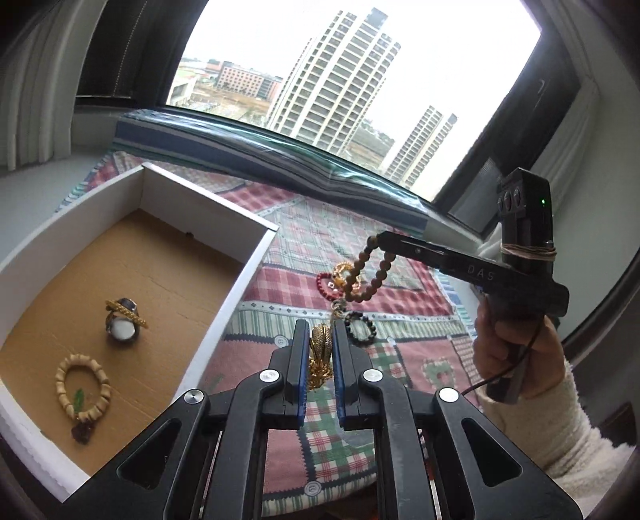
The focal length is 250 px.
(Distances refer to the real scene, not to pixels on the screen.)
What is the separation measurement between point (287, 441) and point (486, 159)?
1417mm

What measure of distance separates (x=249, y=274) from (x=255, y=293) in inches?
4.46

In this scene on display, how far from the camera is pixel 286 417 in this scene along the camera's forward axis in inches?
2.52

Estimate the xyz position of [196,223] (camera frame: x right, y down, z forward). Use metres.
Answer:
(-0.228, -0.079, 0.420)

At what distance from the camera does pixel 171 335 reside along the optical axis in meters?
0.292

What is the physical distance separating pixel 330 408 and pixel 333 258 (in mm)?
371

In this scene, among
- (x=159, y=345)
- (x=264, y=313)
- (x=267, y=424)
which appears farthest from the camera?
(x=264, y=313)

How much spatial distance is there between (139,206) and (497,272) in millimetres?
585

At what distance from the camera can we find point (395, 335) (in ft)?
1.691

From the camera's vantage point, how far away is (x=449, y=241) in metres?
1.151

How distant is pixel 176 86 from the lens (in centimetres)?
54.5

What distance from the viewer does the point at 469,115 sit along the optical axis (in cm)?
83.6

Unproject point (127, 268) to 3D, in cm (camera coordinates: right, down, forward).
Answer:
(-31.4, 0.6, 31.7)

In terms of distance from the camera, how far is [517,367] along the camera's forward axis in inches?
6.44

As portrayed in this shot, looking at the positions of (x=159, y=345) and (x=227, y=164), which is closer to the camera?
(x=159, y=345)

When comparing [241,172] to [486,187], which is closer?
[241,172]

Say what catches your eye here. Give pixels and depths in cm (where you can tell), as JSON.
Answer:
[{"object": "beige bead bracelet", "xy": [106, 384]}, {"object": "brown wooden bead bracelet", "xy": [382, 272]}, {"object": "gold ornament", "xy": [320, 348], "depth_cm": 12.5}, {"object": "white box", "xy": [208, 204], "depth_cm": 39.5}]

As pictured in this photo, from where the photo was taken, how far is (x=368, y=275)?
63.5 centimetres
